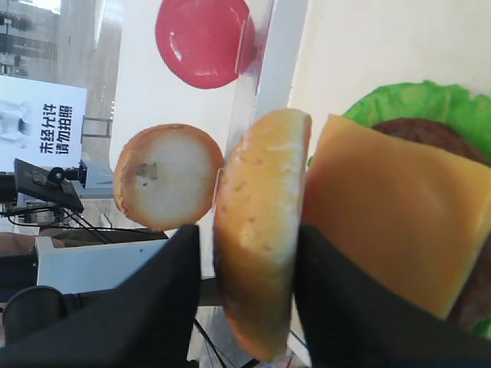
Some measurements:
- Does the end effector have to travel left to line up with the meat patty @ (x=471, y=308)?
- no
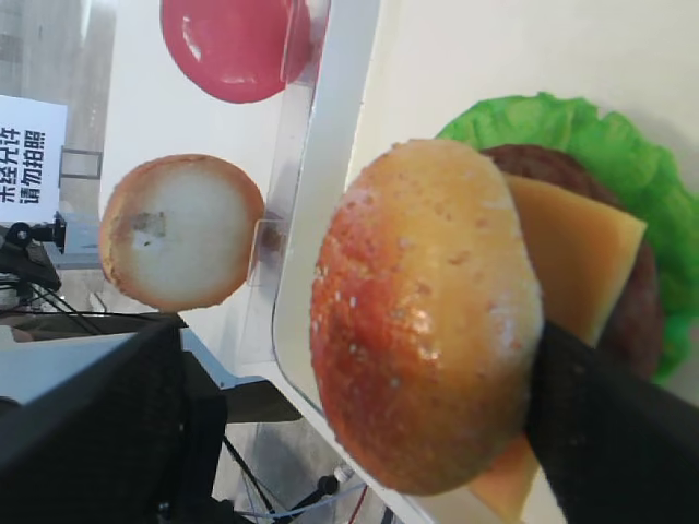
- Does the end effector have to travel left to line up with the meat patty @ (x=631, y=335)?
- no
